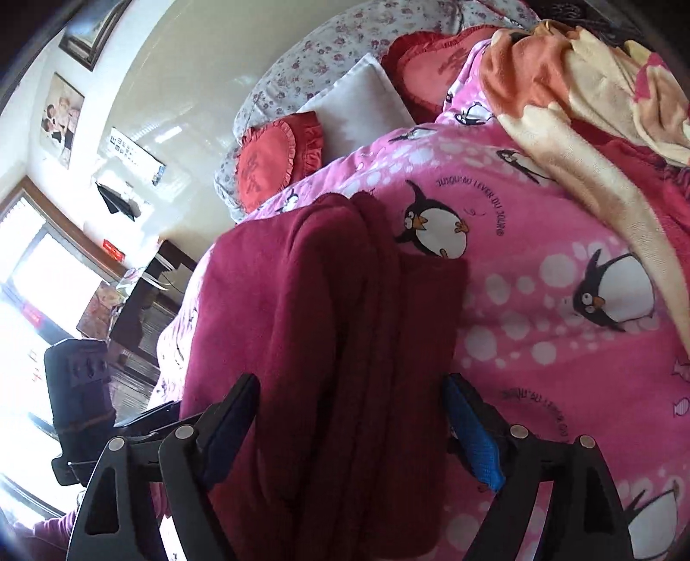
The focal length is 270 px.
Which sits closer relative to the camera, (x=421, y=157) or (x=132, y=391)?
(x=421, y=157)

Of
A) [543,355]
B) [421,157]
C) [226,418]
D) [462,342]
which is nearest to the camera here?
[226,418]

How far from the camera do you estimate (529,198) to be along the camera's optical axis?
0.114m

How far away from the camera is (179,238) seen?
1.580 m

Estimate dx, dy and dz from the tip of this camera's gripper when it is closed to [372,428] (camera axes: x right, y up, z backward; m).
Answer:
(0.010, -0.015, 0.026)

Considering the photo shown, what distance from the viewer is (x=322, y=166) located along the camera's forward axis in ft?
1.869

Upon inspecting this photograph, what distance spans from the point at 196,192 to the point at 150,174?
0.366 m

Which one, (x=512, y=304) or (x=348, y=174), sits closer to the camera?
(x=512, y=304)

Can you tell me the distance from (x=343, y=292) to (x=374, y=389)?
46 mm

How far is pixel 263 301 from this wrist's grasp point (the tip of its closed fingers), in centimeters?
7.0

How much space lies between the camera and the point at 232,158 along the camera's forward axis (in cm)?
82.2

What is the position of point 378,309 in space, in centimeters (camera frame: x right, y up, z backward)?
(1.5, -0.1, -12.3)

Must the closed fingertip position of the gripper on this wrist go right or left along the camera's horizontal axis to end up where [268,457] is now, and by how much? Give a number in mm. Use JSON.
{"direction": "left", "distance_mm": 33}

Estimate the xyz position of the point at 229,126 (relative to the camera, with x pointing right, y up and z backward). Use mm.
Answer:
(-557, 854, -965)

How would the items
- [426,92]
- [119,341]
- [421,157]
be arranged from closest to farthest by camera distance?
[421,157] < [426,92] < [119,341]

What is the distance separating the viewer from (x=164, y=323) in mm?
2158

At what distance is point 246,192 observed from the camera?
72.1 cm

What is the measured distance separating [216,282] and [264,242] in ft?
0.193

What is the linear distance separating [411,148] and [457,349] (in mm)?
151

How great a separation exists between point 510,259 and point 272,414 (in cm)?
13.0

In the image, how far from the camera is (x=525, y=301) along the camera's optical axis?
11.2cm

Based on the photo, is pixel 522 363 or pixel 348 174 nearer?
pixel 522 363

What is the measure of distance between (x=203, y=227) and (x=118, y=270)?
1265 mm

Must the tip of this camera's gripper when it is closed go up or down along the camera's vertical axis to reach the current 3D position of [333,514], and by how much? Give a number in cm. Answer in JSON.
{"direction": "down", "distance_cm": 5.1}

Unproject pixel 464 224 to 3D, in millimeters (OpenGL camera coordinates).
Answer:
(64, 45, -132)

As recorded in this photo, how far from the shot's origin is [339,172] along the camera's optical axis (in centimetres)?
27.5

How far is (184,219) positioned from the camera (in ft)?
4.736
